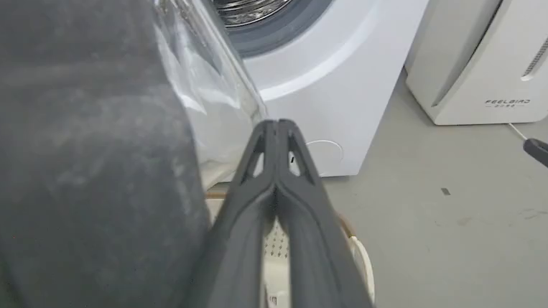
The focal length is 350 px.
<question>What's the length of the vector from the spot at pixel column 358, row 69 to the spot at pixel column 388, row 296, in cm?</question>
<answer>39.7</answer>
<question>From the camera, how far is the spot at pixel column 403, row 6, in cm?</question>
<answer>48.2</answer>
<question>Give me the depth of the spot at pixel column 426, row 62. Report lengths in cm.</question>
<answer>100.0</answer>
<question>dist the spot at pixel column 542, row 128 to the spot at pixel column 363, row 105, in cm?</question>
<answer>73.1</answer>
